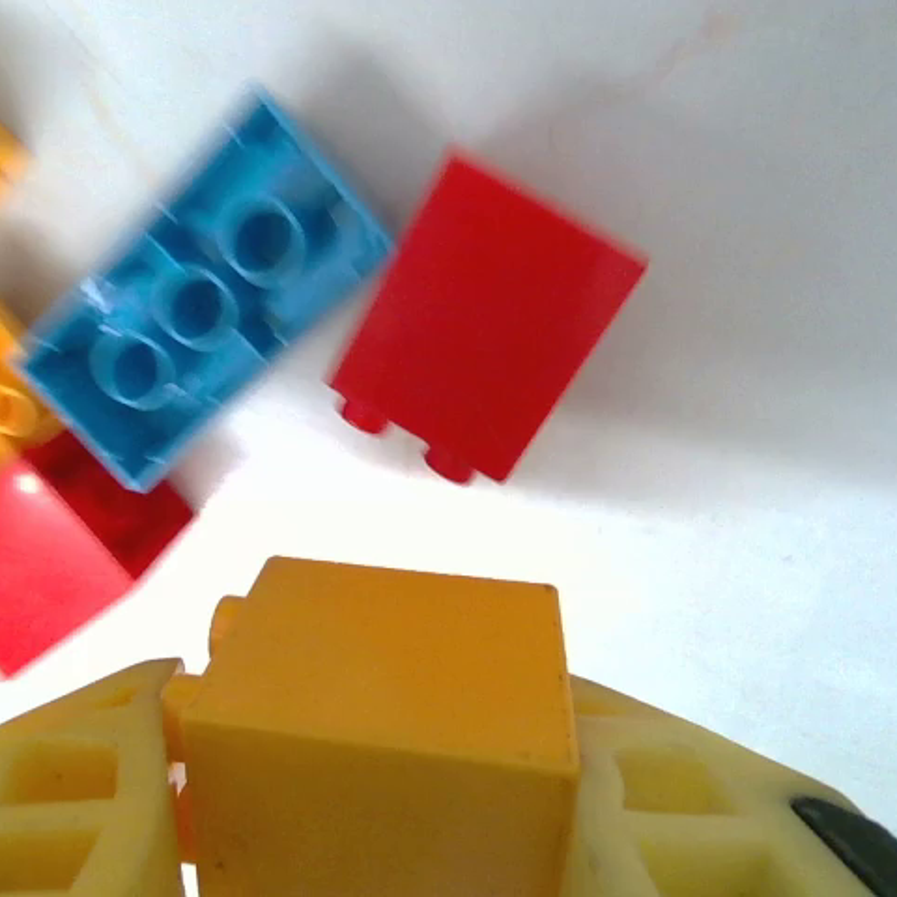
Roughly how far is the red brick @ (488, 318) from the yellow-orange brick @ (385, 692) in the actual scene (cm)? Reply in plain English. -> The distance is about 5.5 cm.
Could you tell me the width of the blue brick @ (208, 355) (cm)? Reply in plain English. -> It measures about 2.9 cm.
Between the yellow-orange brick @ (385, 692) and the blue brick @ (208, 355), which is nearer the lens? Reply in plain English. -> It looks like the yellow-orange brick is nearer.
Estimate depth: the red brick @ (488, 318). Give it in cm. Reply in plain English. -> Close to 10.5 cm.
